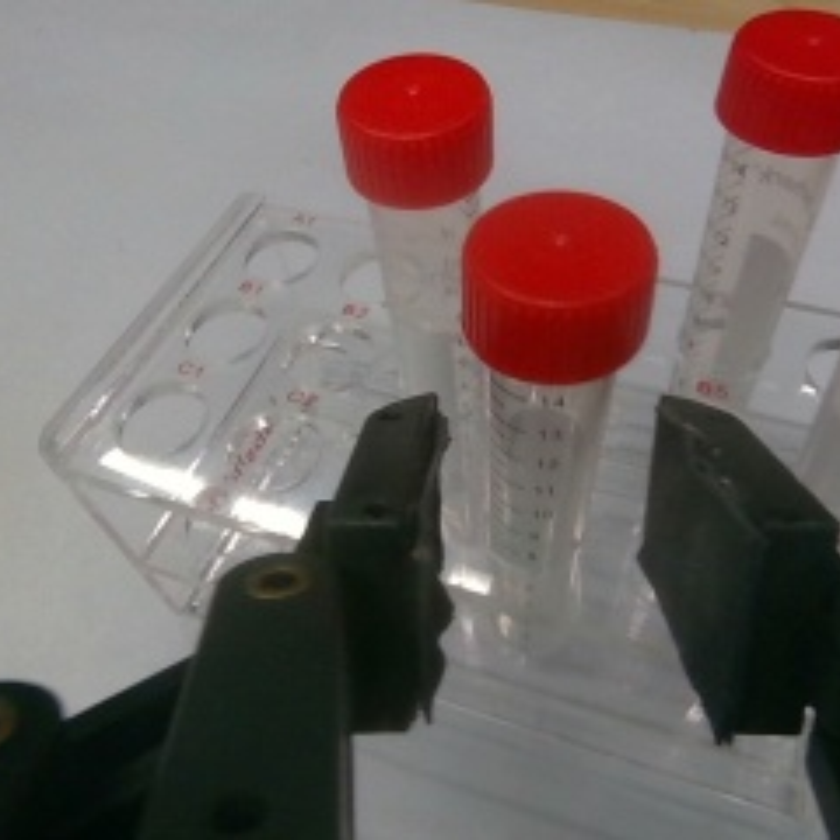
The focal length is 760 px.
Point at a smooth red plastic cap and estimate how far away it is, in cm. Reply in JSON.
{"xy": [558, 253], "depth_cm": 6.7}
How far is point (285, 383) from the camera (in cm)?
14.7
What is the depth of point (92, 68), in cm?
36.5
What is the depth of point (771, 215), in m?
0.11
